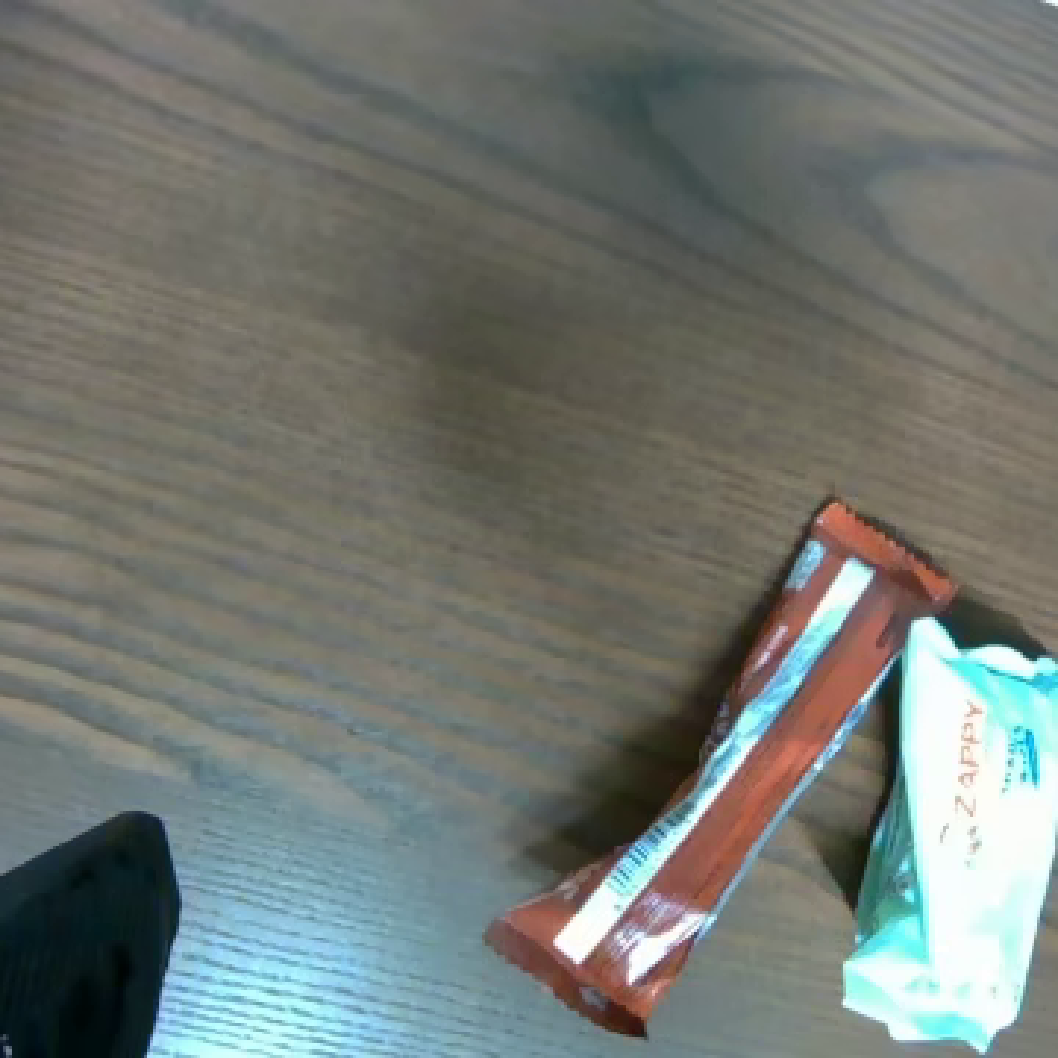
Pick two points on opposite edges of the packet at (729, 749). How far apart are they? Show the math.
Physical span ≈ 17.2 cm
Edge pixels: (557, 994), (882, 533)
Span in the image = √((882 - 557)² + (994 - 533)²) = 564 px
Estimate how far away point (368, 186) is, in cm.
30.8
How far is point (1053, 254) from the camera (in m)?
0.35
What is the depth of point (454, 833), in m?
0.29
